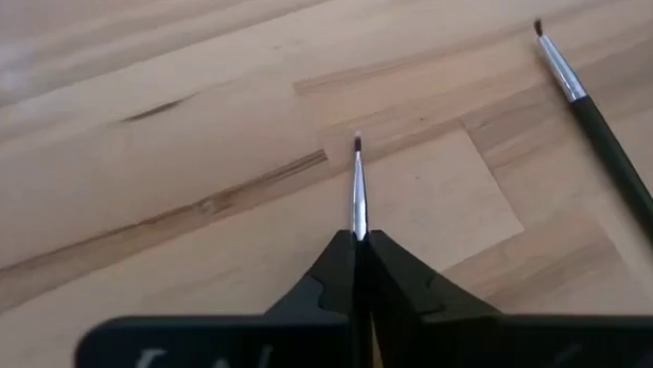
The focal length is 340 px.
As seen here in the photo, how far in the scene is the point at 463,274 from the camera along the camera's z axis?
9.3cm

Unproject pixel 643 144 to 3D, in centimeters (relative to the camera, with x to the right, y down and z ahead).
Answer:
(9.7, -1.2, 10.3)

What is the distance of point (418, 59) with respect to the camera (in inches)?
4.32

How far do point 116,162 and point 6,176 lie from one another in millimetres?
32

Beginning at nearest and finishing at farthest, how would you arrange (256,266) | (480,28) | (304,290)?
(304,290), (256,266), (480,28)

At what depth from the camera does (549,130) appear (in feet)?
0.340

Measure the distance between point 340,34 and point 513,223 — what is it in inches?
3.10

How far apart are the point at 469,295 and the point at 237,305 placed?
0.194 feet

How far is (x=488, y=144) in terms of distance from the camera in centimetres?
10.2

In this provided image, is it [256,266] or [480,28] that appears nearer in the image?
[256,266]

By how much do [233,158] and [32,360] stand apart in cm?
7.4

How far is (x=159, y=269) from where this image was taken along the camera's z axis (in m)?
0.093

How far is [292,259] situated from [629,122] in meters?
0.111

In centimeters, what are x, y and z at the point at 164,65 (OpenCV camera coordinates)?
(-5.3, -3.9, 11.2)

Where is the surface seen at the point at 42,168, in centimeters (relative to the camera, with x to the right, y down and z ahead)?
(-8.5, -0.5, 10.3)

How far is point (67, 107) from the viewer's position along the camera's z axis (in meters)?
0.108

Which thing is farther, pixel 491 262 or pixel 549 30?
pixel 549 30

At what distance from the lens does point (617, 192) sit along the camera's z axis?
9.9 cm

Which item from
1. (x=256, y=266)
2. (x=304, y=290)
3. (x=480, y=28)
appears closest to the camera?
(x=304, y=290)

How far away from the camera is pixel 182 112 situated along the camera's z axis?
0.108 metres

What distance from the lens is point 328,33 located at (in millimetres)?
113

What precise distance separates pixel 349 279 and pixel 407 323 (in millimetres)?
15

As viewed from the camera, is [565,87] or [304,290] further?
[565,87]
